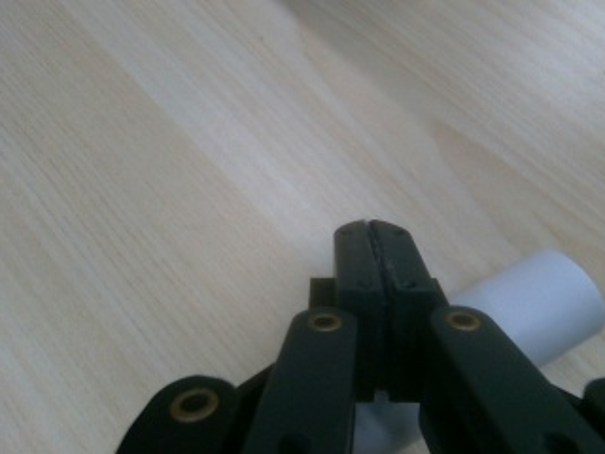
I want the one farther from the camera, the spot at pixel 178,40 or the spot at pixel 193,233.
The spot at pixel 178,40
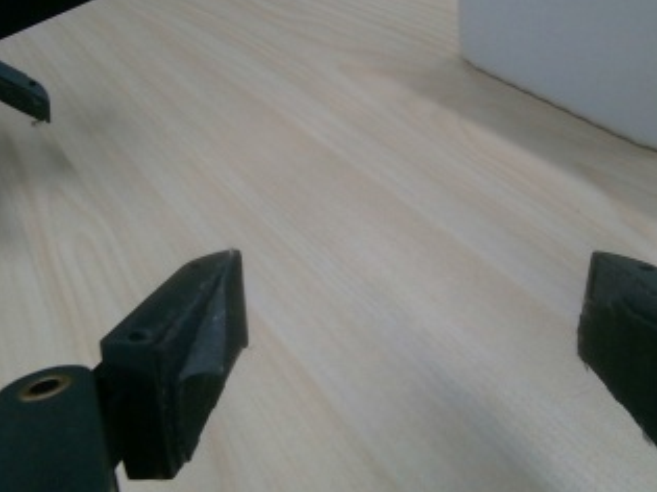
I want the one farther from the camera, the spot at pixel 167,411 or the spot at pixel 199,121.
The spot at pixel 199,121
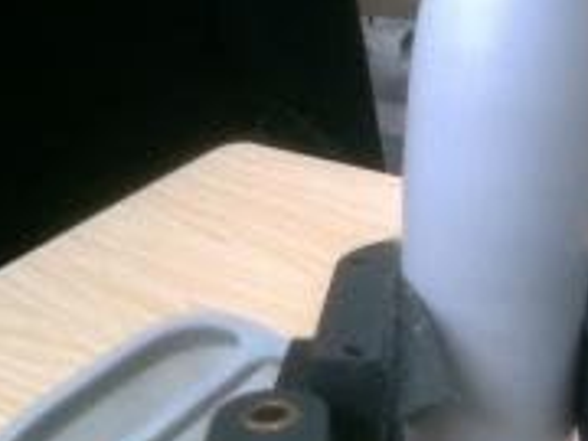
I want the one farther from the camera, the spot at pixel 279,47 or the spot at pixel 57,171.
The spot at pixel 279,47
